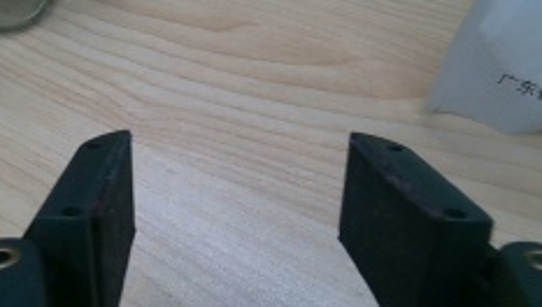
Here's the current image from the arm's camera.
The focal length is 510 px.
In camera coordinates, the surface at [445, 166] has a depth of 7.1 in.
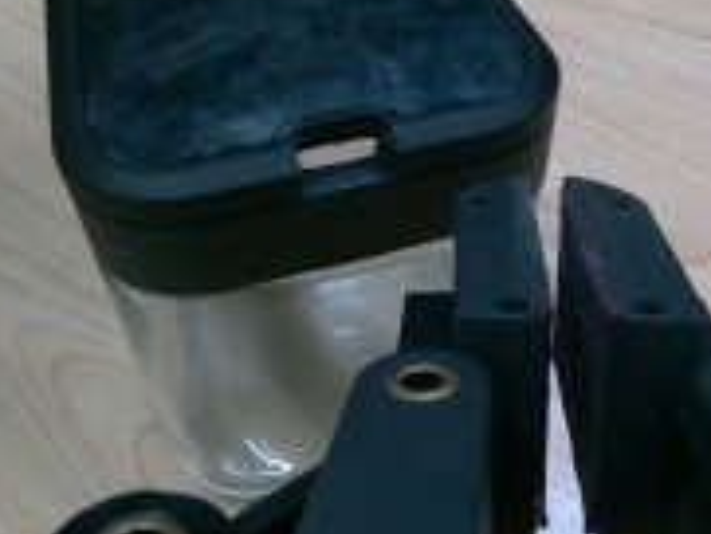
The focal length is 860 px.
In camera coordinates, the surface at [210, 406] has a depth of 6.0 in.
